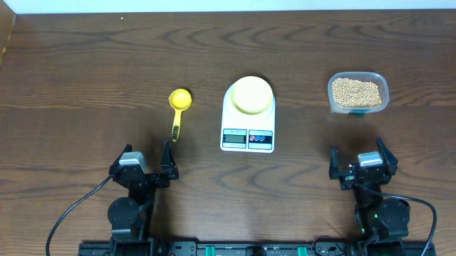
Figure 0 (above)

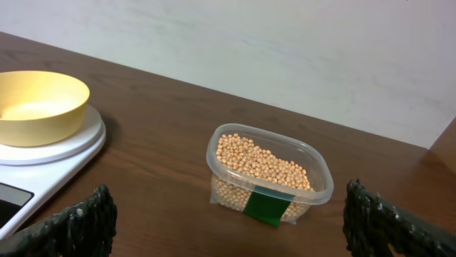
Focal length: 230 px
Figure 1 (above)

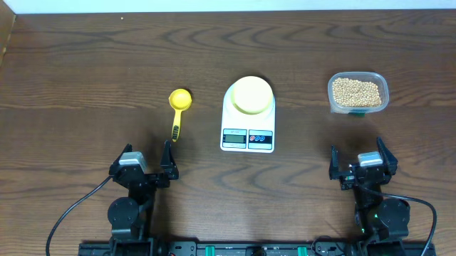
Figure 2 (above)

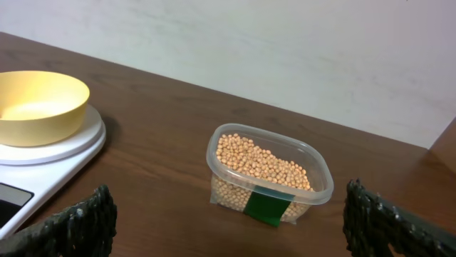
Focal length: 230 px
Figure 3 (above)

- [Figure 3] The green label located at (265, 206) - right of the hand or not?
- Yes
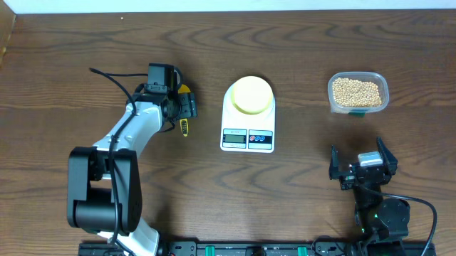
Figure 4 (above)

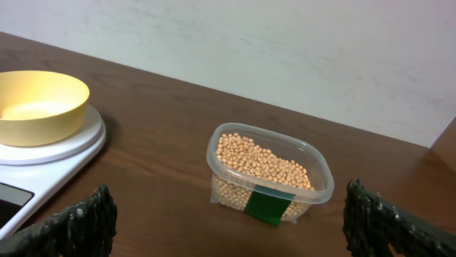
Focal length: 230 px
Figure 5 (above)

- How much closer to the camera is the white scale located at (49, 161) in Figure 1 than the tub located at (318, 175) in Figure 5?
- 4.5 centimetres
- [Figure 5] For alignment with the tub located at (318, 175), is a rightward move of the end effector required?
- Yes
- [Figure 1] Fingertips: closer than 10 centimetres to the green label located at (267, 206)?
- No
